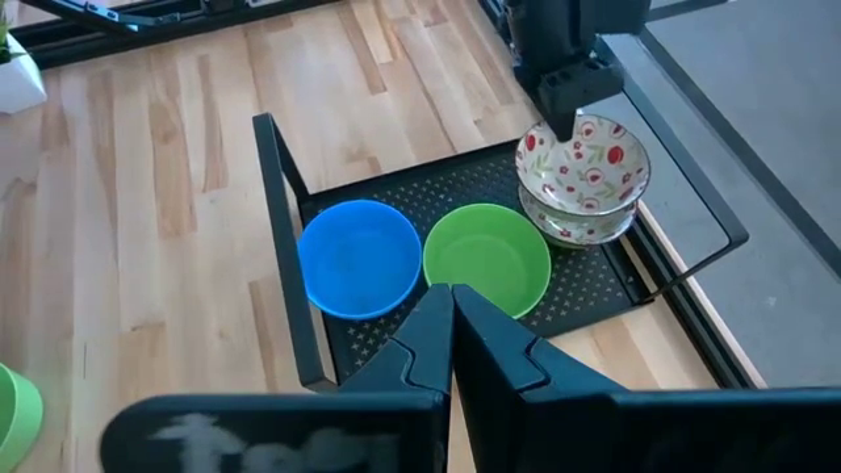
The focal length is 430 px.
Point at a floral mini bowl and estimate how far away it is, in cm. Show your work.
Position in the image: (585, 175)
Endpoints: (517, 164), (649, 164)
Span in pixels = 649 - 517 = 132 px
Real span: about 12.2 cm
Distance = focal length * real span / span in pixels = 430 * 12.2 / 132 = 39.7 cm
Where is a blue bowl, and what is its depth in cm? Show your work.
Position in the image: (360, 251)
Endpoints: (352, 202), (371, 317)
Span in pixels = sqrt((371 - 352)^2 + (317 - 202)^2) = 117 px
Real span: about 11.5 cm
Distance = focal length * real span / span in pixels = 430 * 11.5 / 117 = 42.3 cm
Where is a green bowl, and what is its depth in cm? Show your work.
Position in the image: (486, 250)
Endpoints: (431, 231), (548, 278)
Span in pixels = sqrt((548 - 431)^2 + (278 - 231)^2) = 126 px
Real span: about 12.0 cm
Distance = focal length * real span / span in pixels = 430 * 12.0 / 126 = 41.0 cm
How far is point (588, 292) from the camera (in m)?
0.439
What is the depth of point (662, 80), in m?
1.714
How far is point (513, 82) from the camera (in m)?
0.576
